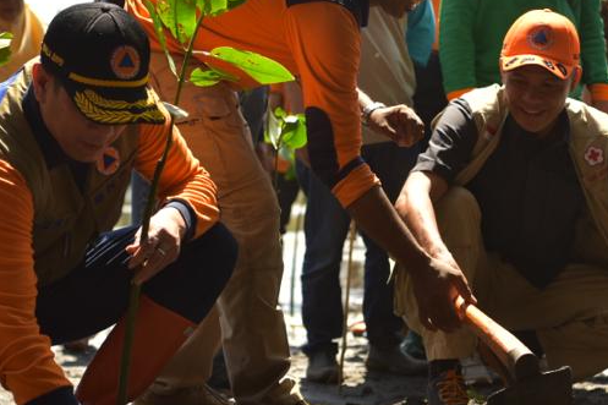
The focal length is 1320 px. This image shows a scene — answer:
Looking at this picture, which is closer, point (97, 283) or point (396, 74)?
point (97, 283)

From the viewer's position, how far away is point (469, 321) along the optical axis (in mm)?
3963

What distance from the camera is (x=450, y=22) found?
5663 millimetres

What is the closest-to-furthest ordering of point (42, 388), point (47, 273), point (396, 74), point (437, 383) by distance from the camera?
point (42, 388)
point (47, 273)
point (437, 383)
point (396, 74)

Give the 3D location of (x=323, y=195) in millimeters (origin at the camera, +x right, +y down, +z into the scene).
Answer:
(84, -31, 5616)

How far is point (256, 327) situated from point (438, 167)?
90 cm

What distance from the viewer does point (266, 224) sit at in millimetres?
4220

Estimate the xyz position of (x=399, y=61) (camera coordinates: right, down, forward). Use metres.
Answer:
(0.38, -0.57, 5.33)

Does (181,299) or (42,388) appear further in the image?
(181,299)

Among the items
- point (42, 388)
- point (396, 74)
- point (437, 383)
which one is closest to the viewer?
point (42, 388)

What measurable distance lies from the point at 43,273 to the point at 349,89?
0.99 meters

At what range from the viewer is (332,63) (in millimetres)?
3732

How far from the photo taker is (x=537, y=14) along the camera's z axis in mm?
4598

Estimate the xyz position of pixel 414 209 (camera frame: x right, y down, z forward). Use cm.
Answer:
(36, 2, 436)

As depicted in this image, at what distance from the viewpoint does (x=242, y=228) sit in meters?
4.21

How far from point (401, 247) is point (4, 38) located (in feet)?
4.10

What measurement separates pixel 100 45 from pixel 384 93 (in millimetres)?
2255

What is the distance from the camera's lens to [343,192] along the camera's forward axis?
3.80 m

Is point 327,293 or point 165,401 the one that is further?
point 327,293

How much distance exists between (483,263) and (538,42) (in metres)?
0.83

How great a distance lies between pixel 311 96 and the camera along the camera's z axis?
376 cm

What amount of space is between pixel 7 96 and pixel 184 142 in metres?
0.58

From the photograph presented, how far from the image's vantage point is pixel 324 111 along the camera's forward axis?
3745 mm
